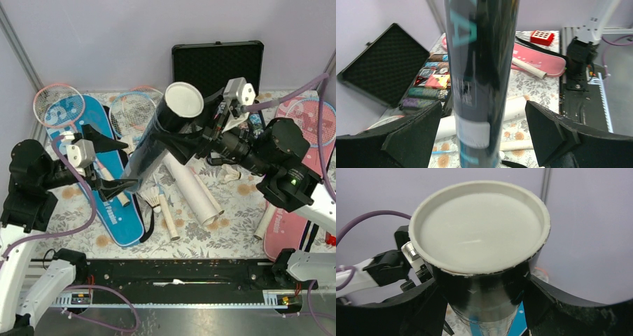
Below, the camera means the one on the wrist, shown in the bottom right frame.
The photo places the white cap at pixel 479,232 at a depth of 8.1 centimeters.
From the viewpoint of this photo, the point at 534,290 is 9.9 centimeters away.
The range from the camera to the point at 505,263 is 6.3 centimeters.
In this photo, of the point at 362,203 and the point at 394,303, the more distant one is the point at 362,203.
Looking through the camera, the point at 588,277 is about 68.9 centimeters away.
